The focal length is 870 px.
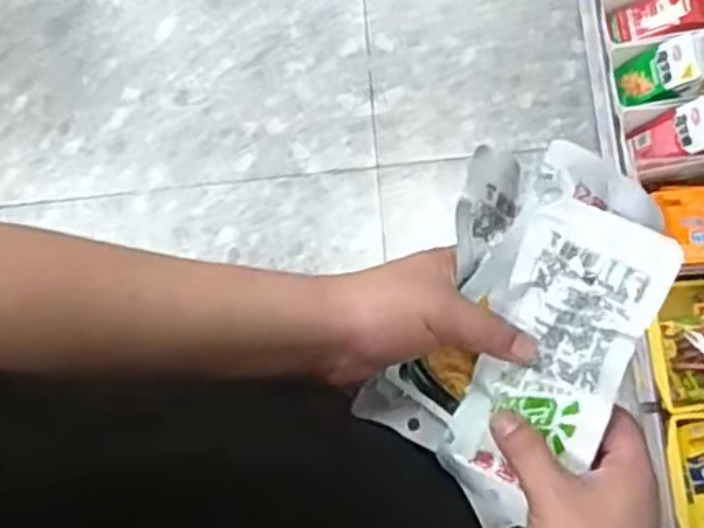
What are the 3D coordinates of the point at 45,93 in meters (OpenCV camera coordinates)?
(-0.535, -0.304, 1.628)

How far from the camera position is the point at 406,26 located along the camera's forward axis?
1.554 m

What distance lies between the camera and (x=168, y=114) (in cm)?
158.8

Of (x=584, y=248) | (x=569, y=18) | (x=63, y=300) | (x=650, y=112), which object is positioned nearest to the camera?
(x=63, y=300)

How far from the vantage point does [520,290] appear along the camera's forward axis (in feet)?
1.564

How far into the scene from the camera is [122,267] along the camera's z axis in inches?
17.33

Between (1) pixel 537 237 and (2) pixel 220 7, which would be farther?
(2) pixel 220 7

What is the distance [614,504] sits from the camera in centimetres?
43.7

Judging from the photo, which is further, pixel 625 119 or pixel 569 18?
pixel 569 18

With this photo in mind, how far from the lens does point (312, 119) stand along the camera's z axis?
1.528m

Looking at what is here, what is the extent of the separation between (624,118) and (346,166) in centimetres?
48.9

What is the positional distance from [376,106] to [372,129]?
4.7 centimetres

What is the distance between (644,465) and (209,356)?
0.239 meters

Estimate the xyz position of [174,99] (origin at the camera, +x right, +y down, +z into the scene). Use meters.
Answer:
(-0.309, -0.293, 1.594)

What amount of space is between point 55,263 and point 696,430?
947mm

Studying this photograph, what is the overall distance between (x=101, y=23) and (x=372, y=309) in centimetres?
134.3

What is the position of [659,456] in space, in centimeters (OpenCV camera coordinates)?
(42.4, 26.5, 115.3)

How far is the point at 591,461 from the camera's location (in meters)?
0.463

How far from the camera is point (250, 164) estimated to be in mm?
1521

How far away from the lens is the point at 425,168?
149.4cm

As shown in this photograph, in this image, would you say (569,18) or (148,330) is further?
(569,18)

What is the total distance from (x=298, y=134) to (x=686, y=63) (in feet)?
2.180

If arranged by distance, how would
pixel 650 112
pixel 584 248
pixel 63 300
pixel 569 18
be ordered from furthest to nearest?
1. pixel 569 18
2. pixel 650 112
3. pixel 584 248
4. pixel 63 300
